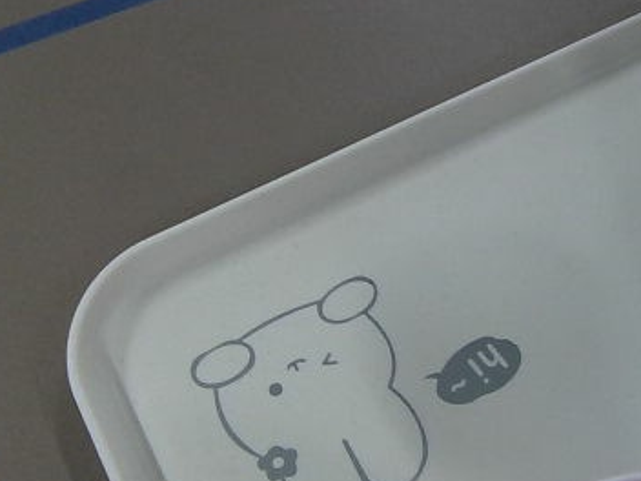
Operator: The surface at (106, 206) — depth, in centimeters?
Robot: 27.6 cm
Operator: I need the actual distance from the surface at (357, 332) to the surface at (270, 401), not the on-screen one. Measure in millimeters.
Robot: 32 mm
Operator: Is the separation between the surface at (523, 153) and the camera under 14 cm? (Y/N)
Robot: N
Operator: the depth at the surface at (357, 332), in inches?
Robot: 10.1 in
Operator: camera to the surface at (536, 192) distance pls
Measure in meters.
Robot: 0.273 m
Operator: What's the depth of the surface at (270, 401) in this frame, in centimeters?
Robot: 24.8 cm
